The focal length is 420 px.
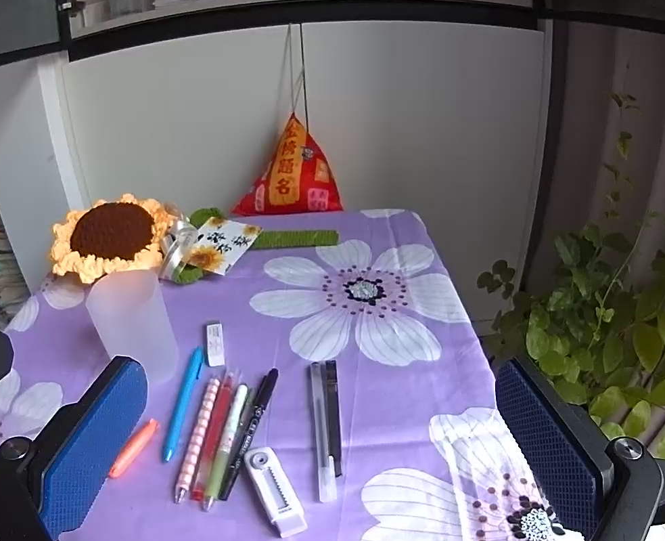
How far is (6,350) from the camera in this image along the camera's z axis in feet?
0.397

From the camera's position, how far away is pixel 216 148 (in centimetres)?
81.4

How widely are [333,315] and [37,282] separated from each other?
2.875ft

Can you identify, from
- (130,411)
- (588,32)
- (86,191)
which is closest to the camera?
(130,411)

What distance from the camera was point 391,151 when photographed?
84.5 cm

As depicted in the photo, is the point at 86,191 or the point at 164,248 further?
the point at 86,191

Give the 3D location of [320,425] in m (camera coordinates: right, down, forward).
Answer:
(-0.009, 0.132, 0.338)

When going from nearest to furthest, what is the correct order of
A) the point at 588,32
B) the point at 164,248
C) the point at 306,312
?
the point at 306,312
the point at 164,248
the point at 588,32

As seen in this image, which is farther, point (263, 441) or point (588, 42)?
point (588, 42)

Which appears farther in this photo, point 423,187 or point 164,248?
point 423,187

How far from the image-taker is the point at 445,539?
9.61 inches

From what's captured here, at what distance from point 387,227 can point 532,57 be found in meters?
0.528

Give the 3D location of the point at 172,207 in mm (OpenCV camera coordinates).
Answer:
(-231, -88, 565)

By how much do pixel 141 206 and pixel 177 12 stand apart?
0.414 meters

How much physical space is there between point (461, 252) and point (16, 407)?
3.109 ft

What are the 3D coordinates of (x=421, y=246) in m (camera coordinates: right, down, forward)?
(0.126, -0.032, 0.578)

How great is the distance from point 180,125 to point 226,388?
0.616 m

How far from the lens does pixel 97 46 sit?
0.685 metres

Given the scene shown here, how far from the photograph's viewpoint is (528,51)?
731 millimetres

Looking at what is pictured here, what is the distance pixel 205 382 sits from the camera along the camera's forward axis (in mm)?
384

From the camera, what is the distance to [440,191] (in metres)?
0.902

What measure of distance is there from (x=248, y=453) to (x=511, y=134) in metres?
0.834

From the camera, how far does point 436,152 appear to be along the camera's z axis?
85.2 centimetres
